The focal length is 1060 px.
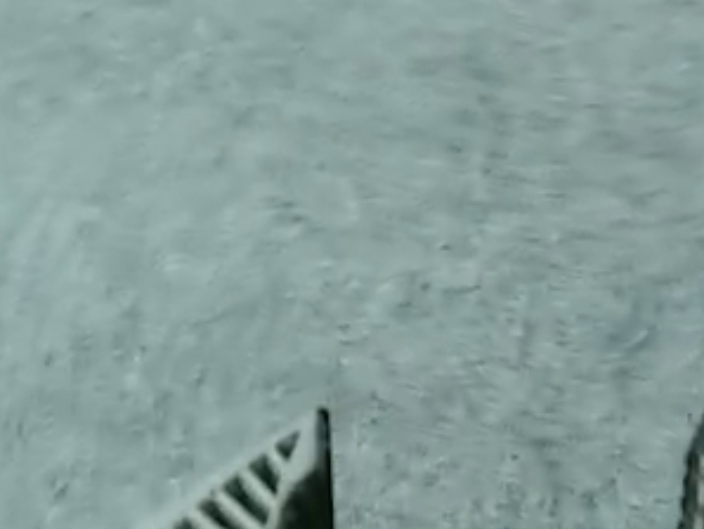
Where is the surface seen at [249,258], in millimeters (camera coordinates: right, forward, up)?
(-34, 357, 2)

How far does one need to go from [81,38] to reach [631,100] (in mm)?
217

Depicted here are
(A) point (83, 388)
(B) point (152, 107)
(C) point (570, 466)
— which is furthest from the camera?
(B) point (152, 107)

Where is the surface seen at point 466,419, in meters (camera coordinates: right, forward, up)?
(0.033, 0.309, -0.045)

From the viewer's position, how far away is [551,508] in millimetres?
290

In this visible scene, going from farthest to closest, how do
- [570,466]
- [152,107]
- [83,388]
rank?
[152,107] → [83,388] → [570,466]

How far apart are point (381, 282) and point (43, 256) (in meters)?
0.122

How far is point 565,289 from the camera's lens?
0.324 meters

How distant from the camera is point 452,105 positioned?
372 mm

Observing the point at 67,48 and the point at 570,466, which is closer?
the point at 570,466

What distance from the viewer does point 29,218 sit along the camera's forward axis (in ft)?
1.269

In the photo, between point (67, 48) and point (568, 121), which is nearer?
point (568, 121)

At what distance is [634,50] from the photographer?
368 mm

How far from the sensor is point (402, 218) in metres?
0.352

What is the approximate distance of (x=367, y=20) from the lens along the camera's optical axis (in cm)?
40.3

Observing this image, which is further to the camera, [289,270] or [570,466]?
[289,270]

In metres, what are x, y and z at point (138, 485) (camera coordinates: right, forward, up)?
(-0.063, 0.322, -0.066)

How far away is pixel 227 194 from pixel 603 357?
0.142 meters

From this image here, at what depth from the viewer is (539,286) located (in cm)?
32.7

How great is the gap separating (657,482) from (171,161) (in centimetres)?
20.3

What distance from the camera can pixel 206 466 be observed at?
0.320m

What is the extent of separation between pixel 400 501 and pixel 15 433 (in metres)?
0.126

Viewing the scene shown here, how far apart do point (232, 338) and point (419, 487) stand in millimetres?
80
